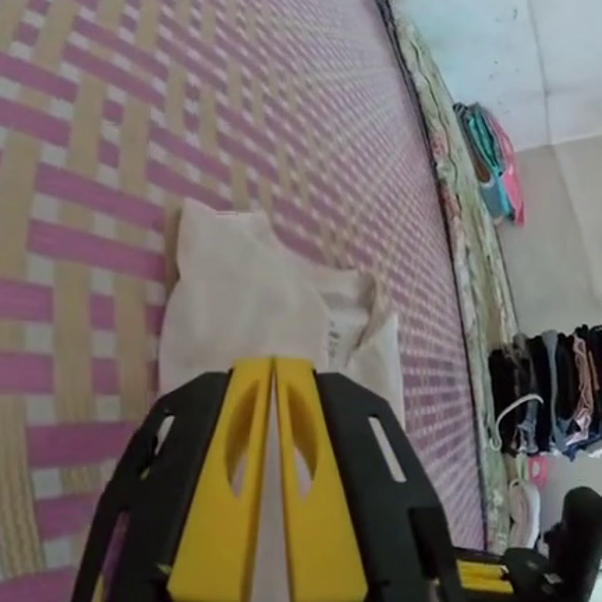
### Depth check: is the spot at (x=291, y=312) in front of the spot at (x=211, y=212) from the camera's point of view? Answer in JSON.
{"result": false}

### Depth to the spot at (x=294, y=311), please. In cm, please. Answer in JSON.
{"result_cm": 31.6}

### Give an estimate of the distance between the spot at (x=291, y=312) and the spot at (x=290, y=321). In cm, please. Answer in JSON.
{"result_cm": 0.8}

